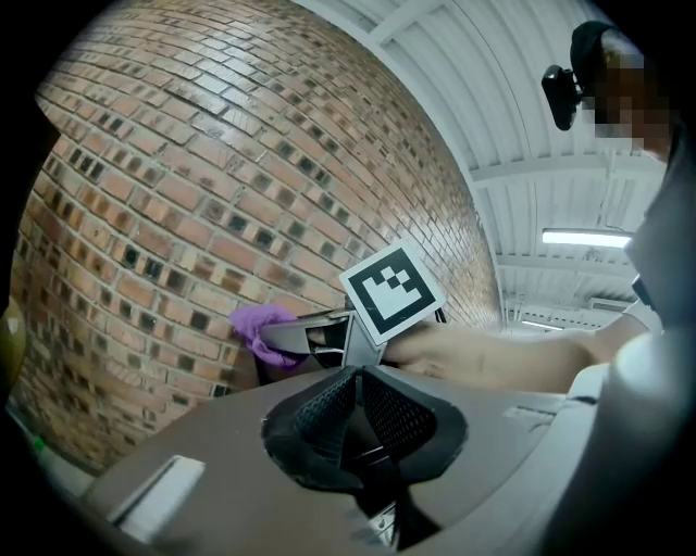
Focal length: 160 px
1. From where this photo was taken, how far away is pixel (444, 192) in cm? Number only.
86.4
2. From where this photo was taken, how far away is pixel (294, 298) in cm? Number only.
42.8
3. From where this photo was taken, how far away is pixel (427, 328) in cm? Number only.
13.6
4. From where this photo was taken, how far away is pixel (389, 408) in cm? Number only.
7.3
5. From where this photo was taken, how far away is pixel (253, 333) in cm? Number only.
17.7
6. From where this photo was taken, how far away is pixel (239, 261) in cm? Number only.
34.2
